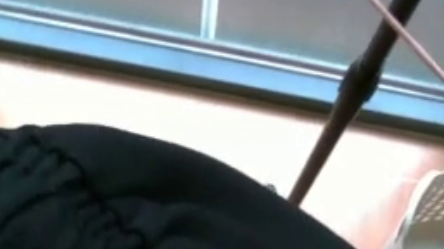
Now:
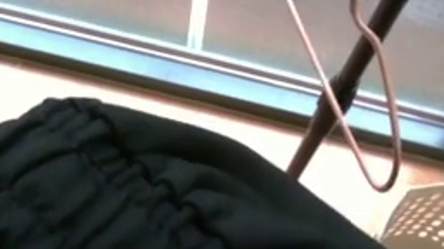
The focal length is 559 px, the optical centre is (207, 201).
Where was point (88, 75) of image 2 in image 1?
[100, 70]
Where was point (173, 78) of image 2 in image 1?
[187, 69]
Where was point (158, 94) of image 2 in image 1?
[171, 86]
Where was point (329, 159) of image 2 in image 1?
[353, 146]
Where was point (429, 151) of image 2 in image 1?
out of view
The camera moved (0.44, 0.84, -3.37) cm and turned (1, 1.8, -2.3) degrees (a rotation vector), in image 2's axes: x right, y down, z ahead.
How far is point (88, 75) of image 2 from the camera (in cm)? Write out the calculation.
In image 1: (100, 70)
Lens distortion: small
Without the rotation = (100, 70) rotated by (-1, -1.8, 2.3) degrees = (87, 75)
Disparity in x = 87 − 88 = -1 px, too small to triangulate
Depth by eye ≈ 144.2 cm
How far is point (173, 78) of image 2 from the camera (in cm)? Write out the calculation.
In image 1: (187, 69)
Lens distortion: small
Without the rotation = (187, 69) rotated by (-1, -1.8, 2.3) degrees = (175, 78)
Disparity in x = 175 − 173 = 2 px, too small to triangulate
Depth by eye ≈ 141.5 cm
